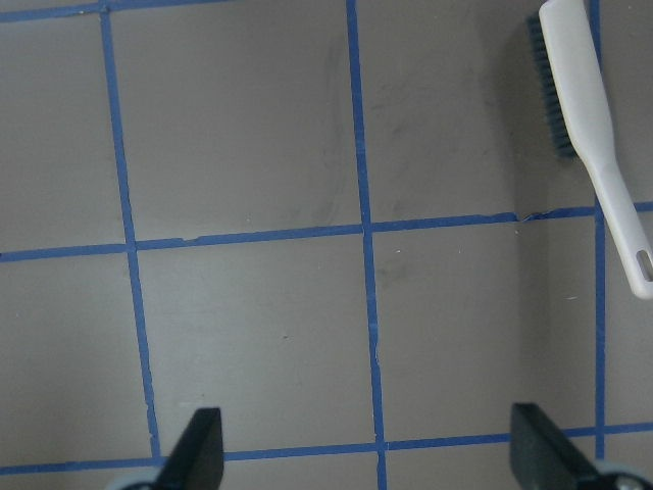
Give the depth of pixel 237,399 relative to the camera. No need to be exact.
Answer:
Around 51 centimetres.
What's the distance to pixel 170,217 from the camera position? No need to be exact.
Answer:
Roughly 49 centimetres from the viewpoint.
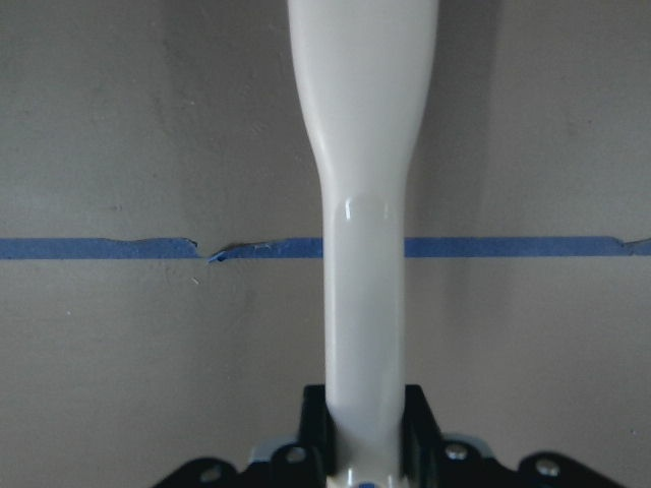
Give the depth of pixel 184,119 relative to the camera. No need to be exact.
Answer:
Around 18 centimetres.
What's the distance to pixel 271,405 from the camera position? No need to be exact.
Answer:
Roughly 24 centimetres from the viewpoint.
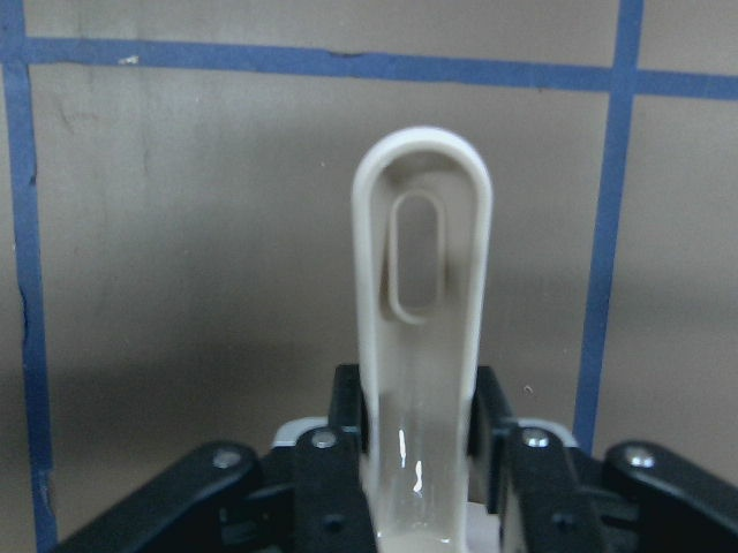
Give the depth of pixel 614,522 relative to the camera. No need to be exact.
Answer:
Around 8 centimetres.
What's the distance to pixel 620,338 from the camera position? No need to be exact.
Answer:
Roughly 23 centimetres from the viewpoint.
